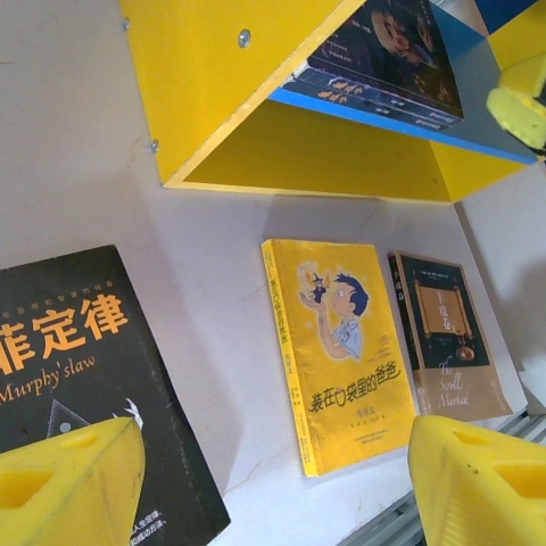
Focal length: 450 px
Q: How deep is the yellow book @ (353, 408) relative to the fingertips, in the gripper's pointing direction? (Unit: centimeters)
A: approximately 24.7 centimeters
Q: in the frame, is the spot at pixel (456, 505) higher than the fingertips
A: no
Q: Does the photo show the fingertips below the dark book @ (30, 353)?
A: yes
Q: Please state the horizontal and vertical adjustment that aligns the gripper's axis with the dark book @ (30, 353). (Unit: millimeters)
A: left 143 millimeters, down 84 millimeters
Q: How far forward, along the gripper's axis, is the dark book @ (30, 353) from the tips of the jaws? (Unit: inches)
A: approximately 5.7 inches
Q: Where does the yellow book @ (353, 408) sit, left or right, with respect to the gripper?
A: right
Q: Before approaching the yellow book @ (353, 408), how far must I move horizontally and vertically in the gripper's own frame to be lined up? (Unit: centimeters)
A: right 7.4 centimeters, down 21.8 centimeters
